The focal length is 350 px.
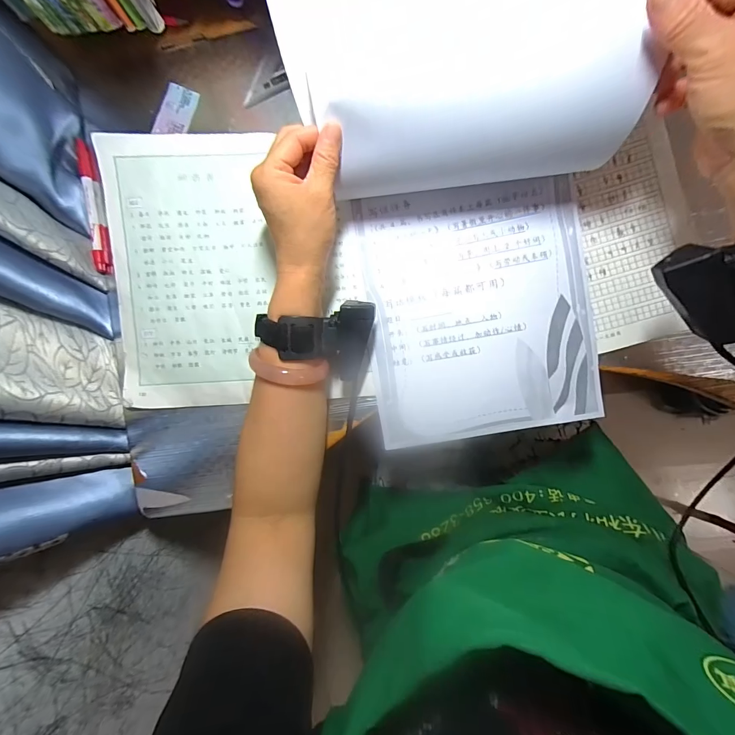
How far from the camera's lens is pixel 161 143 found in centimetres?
32.7

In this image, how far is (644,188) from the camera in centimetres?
31.5

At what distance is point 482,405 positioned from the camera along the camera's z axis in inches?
13.23

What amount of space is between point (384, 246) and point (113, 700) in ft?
1.715

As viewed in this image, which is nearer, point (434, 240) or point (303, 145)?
point (303, 145)

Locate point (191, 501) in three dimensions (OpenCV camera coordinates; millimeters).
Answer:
(-186, 142, 366)

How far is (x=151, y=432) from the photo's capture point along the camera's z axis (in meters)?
0.374

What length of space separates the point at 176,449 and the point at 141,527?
0.123m

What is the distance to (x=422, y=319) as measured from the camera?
1.107 ft

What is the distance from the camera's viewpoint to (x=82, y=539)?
33.8 cm

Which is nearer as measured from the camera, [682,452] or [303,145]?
[303,145]

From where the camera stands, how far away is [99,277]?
0.365 meters

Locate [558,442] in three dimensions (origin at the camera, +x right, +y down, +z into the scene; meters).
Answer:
(0.245, 0.096, 0.442)

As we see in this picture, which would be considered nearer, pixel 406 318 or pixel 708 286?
pixel 708 286

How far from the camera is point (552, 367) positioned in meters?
0.328

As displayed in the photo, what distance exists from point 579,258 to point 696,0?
166 mm

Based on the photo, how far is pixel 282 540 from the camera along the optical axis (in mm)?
272

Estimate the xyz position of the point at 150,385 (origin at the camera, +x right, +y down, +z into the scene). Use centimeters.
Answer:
(-21.8, 1.8, 34.7)

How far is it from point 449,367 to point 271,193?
214 mm

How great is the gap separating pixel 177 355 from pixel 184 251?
10.2 centimetres

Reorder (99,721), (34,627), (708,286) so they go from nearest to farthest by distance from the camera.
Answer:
(708,286), (34,627), (99,721)

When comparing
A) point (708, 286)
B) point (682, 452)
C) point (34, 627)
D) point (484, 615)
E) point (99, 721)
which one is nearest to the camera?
point (484, 615)

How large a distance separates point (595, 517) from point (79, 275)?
0.603m
